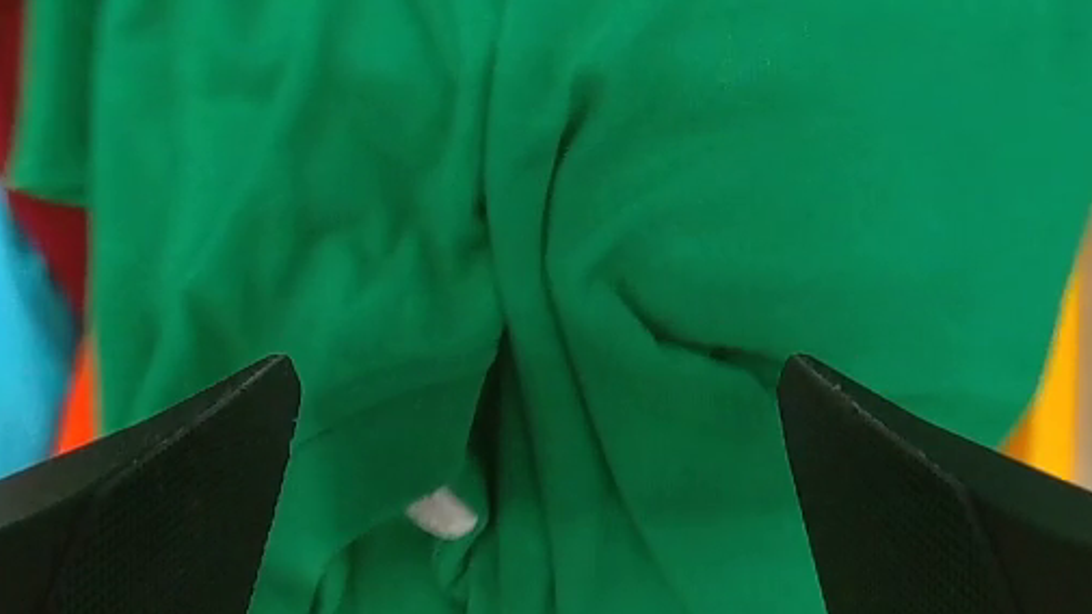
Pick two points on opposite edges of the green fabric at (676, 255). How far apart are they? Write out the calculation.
Real size ≈ 19.6 cm
Edge pixels: (94, 255), (1071, 255)
Size in the image = 1071 - 94 = 977 px
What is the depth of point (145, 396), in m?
0.16
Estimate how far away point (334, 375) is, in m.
0.16
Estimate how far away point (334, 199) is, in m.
0.16
